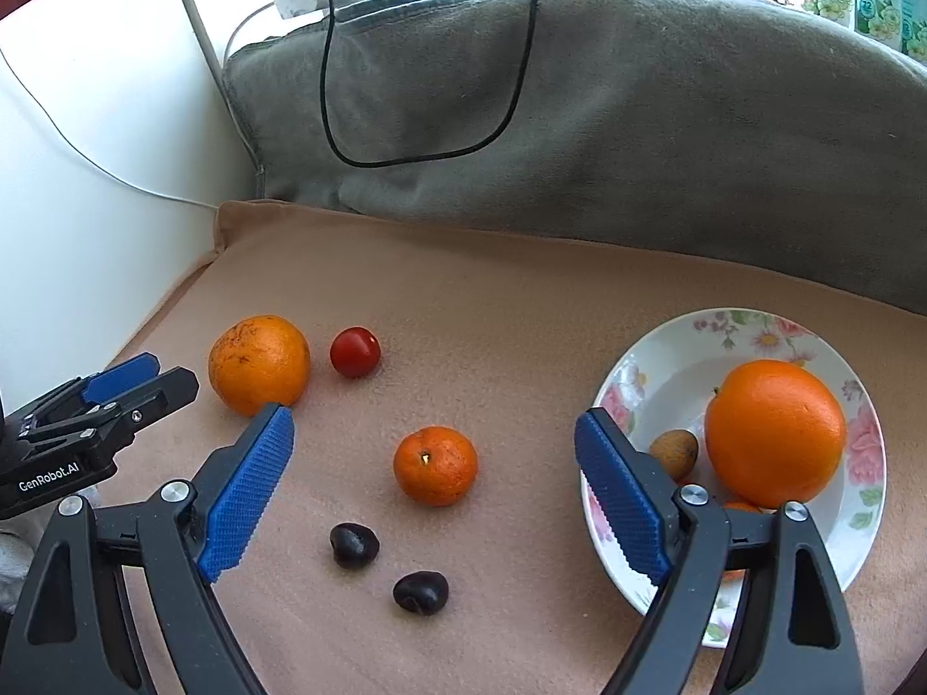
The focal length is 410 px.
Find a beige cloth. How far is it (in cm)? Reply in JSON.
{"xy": [499, 332], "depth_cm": 25.5}
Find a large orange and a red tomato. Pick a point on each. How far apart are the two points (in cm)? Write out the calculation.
Large orange: pixel (262, 358), depth ~ 22.9 cm
Red tomato: pixel (353, 350), depth ~ 25.0 cm
Offset in the image plane ~ 5.4 cm
Depth offset = 25.0 - 22.9 = 2.1 cm
Straight-line distance = sqrt(offset in the image plane**2 + depth offset**2) = sqrt(5.4**2 + 2.1**2) = 5.8 cm
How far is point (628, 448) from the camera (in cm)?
8.6
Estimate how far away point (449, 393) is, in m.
0.233
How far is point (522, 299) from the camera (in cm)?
26.9
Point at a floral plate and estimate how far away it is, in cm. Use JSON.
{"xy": [659, 385], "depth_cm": 18.2}
